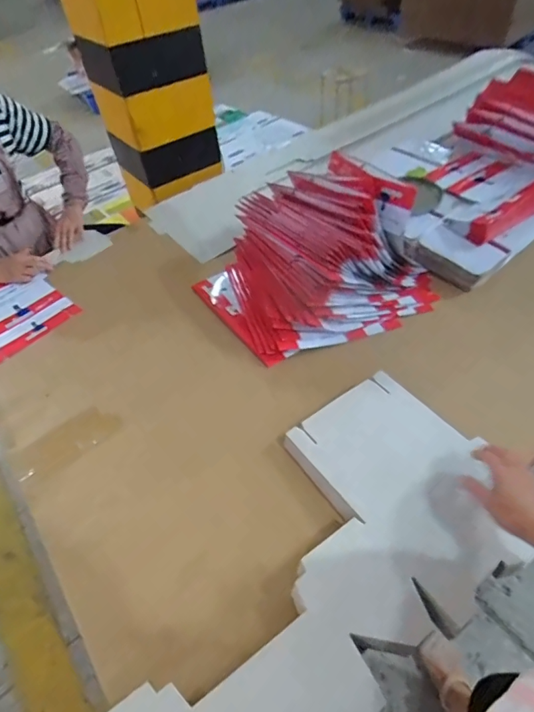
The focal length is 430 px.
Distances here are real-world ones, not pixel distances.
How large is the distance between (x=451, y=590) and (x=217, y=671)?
327mm

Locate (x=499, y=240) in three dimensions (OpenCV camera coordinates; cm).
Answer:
(56.7, -28.2, 104.8)

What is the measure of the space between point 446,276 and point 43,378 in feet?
3.11

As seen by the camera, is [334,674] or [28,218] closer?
[334,674]

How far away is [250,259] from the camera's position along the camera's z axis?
42.09 inches

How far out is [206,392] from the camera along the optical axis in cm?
86.6

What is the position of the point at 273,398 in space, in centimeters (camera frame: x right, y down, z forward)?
(1.3, 8.6, 87.7)

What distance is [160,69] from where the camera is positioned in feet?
5.67

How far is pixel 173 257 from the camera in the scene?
119.9 cm

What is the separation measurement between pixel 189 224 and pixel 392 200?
58.8 cm

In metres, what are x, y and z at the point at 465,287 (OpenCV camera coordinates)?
(0.476, -0.163, 1.030)

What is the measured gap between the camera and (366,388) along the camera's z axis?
80.5 centimetres

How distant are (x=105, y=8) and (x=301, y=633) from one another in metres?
2.00

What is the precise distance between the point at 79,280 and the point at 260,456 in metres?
0.69

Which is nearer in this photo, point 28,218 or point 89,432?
point 89,432

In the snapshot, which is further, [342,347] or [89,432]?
[342,347]

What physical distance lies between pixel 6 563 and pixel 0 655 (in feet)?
0.86

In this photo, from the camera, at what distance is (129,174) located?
2.07 m

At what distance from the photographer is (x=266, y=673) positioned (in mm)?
546

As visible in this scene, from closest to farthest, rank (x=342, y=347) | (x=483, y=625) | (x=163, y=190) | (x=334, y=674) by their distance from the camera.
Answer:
(x=334, y=674), (x=342, y=347), (x=483, y=625), (x=163, y=190)

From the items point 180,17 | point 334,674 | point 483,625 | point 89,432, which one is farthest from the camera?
point 180,17

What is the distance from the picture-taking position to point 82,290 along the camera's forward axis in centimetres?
110.1

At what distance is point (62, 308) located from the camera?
107.8 cm
